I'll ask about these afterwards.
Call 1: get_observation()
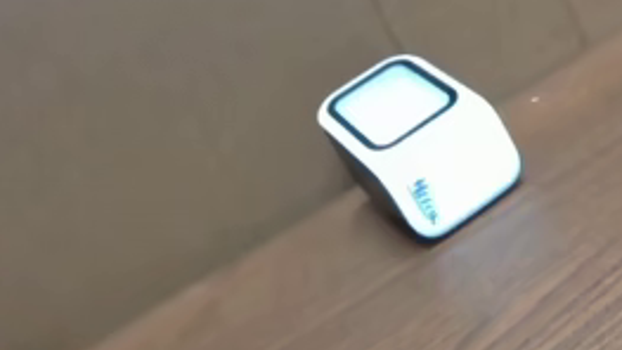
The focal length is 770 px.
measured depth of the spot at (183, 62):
0.605 m
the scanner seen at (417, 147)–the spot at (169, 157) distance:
0.225 m
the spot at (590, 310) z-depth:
0.365 m
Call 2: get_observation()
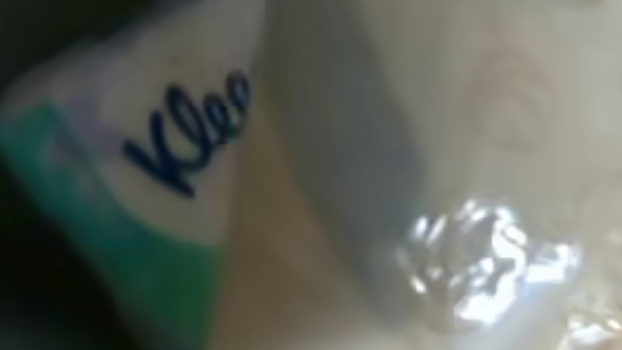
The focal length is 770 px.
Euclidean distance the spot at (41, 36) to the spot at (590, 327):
0.079 m
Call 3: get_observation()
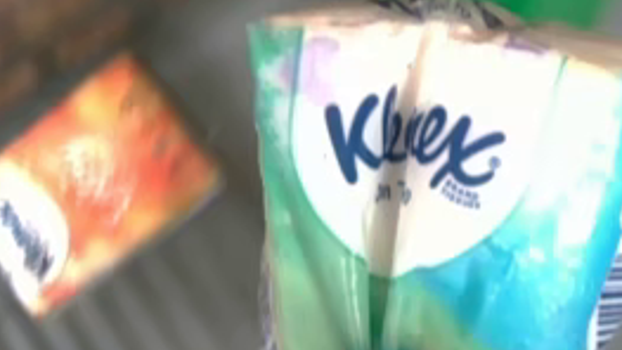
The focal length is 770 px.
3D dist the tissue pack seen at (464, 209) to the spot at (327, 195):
0.016 m
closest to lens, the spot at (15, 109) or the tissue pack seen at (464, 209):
the tissue pack seen at (464, 209)
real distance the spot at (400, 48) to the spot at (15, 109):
0.230 m
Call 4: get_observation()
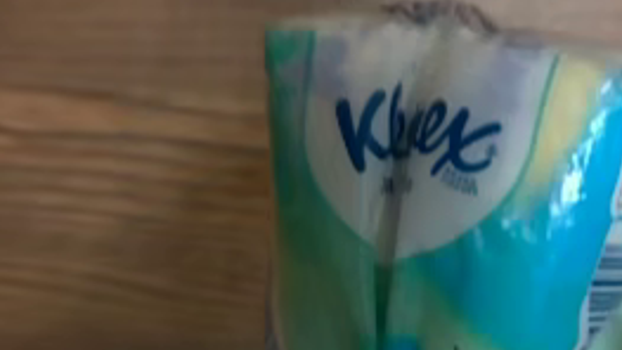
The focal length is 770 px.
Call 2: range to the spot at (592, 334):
0.065 m
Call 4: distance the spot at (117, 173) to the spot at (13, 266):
0.041 m
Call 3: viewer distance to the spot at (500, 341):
0.077 m
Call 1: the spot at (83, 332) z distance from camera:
0.660 m
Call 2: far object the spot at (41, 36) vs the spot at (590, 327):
the spot at (41, 36)
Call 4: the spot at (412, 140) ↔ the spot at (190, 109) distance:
0.154 m
